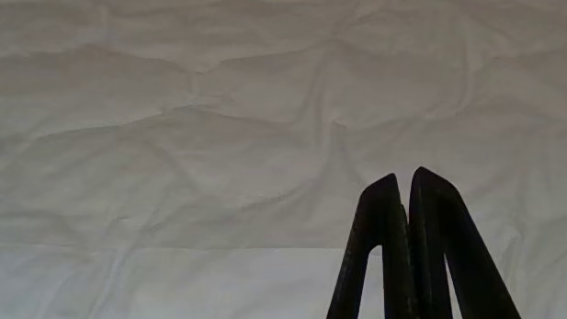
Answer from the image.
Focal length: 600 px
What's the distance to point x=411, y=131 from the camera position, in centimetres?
It's 56.0 centimetres away.

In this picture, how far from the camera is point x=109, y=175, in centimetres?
Looks like 54.0 centimetres.

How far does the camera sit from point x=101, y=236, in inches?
Roughly 18.8 inches from the viewpoint.

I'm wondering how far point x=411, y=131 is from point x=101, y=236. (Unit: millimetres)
Best guess: 286 millimetres.

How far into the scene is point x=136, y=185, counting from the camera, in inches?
20.7 inches from the camera.

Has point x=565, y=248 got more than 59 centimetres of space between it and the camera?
no

